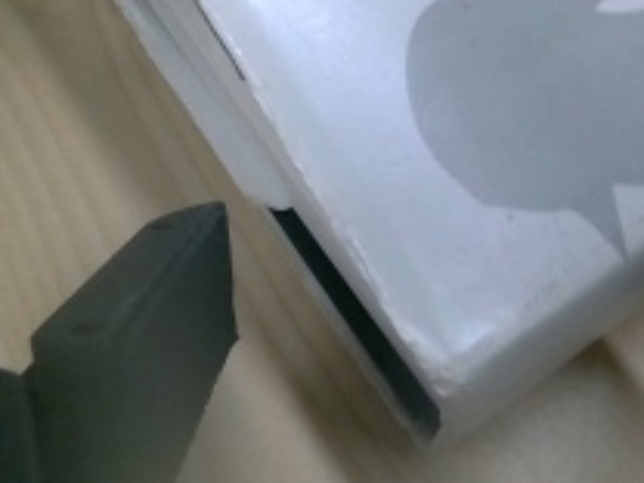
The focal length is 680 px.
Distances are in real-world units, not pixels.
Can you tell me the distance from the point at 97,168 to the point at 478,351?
104mm

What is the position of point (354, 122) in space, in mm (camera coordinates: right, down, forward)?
(4, -14, 76)

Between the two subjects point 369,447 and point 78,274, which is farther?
point 78,274

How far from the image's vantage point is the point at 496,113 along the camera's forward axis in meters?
0.078

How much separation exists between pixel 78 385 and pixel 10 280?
3.22 inches

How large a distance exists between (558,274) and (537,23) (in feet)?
0.103

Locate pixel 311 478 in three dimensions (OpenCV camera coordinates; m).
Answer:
(-0.001, 0.039, 0.114)

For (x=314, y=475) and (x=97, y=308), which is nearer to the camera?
(x=97, y=308)

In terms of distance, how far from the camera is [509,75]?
0.079 m

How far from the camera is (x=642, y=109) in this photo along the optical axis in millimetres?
79

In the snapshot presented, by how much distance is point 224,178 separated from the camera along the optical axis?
14.4cm

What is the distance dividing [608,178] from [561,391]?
0.052m

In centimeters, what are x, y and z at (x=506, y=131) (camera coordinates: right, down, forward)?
(2.2, -1.3, 7.8)

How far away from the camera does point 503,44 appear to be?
0.079 metres

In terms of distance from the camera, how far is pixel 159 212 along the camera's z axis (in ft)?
0.467

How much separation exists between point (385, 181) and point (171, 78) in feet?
0.317

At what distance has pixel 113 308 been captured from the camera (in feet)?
0.223

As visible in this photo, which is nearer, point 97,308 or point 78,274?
point 97,308

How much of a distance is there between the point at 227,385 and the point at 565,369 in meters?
0.060

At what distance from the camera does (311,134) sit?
0.075 m

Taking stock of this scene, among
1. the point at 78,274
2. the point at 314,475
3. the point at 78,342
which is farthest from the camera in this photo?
the point at 78,274

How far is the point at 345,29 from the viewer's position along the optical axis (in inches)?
3.06

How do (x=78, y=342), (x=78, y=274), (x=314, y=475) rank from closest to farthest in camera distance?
(x=78, y=342) < (x=314, y=475) < (x=78, y=274)
